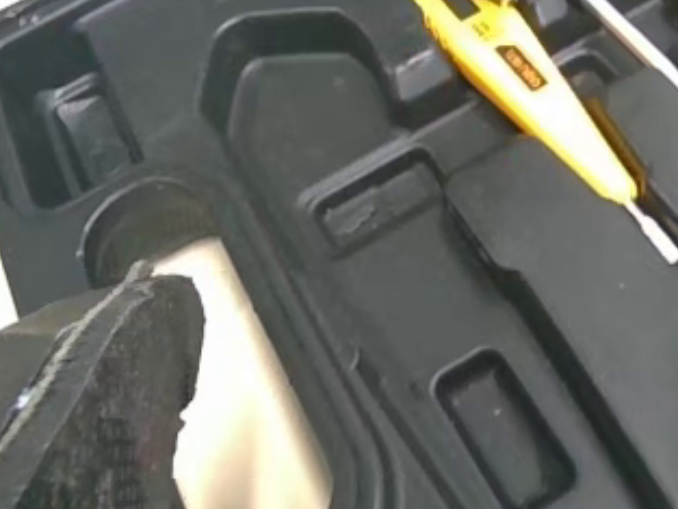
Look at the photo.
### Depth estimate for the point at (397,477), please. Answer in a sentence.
That's 13.2 cm.

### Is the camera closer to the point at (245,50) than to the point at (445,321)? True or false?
false

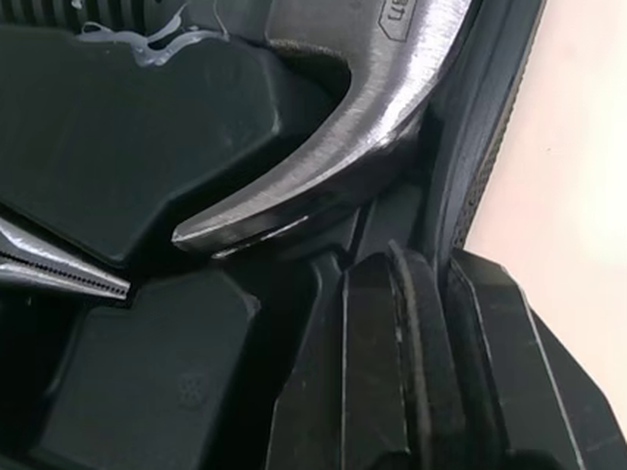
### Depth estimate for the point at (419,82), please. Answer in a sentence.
That's 9.2 cm.

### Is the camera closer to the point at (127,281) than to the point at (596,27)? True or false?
true

